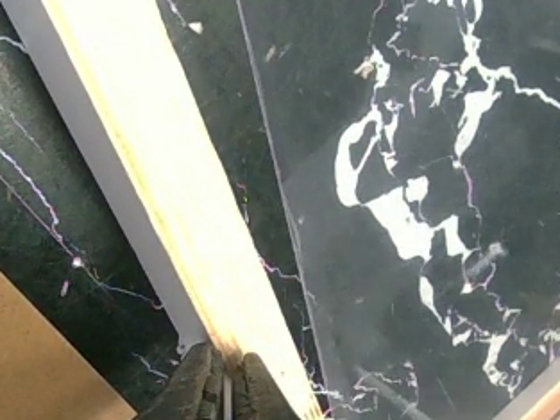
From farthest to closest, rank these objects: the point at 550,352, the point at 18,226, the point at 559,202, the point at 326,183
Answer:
the point at 550,352, the point at 559,202, the point at 326,183, the point at 18,226

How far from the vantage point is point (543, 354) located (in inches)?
10.34

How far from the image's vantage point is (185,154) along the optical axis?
5.44 inches

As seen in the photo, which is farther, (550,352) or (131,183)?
(550,352)

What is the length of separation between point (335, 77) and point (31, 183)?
2.67 inches

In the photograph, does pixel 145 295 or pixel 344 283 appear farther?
pixel 344 283

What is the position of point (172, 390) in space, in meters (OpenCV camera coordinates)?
(-0.016, 0.027, 0.115)

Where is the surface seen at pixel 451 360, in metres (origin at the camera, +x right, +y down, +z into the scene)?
(0.051, 0.045, 0.231)

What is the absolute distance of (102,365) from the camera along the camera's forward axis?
15.2 centimetres

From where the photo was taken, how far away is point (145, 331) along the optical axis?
6.14 inches

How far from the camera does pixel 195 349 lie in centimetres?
14.2

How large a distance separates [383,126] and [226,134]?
0.04 metres

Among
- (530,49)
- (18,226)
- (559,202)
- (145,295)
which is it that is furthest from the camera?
(559,202)

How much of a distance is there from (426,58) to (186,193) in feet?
0.23

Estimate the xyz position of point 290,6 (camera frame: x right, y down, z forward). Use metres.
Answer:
(0.002, -0.039, 0.151)

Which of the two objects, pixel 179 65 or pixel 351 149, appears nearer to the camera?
pixel 179 65

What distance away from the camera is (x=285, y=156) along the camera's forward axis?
163mm

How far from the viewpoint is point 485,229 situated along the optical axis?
0.22 metres

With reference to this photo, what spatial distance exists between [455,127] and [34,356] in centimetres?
11.4

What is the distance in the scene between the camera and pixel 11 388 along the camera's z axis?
0.449 ft

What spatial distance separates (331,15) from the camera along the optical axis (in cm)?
15.8

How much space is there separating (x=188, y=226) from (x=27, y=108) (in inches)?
1.38
